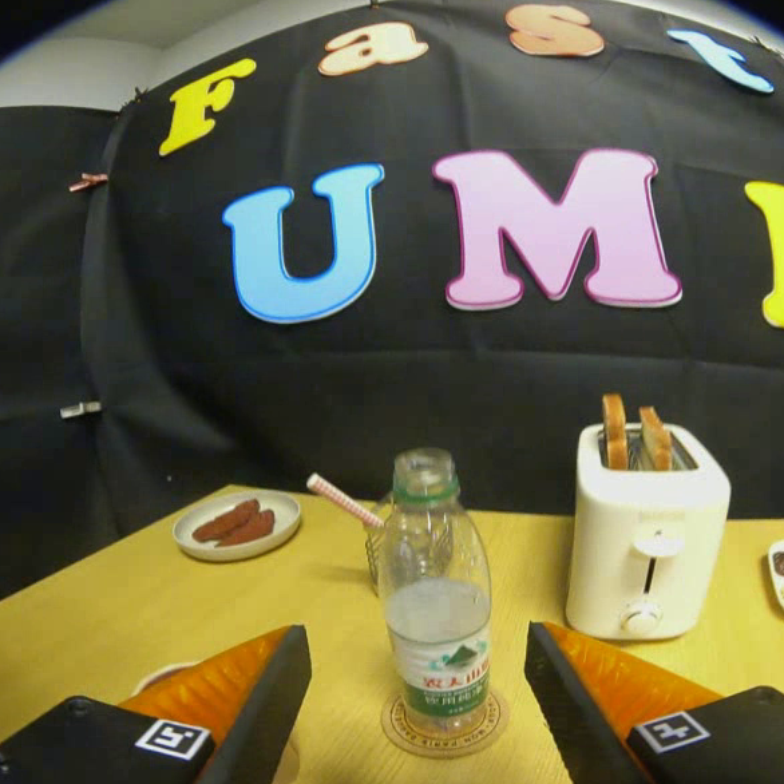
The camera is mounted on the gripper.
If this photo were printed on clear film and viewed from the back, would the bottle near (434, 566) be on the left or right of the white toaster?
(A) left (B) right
B
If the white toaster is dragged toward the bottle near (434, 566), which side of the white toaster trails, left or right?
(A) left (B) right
B
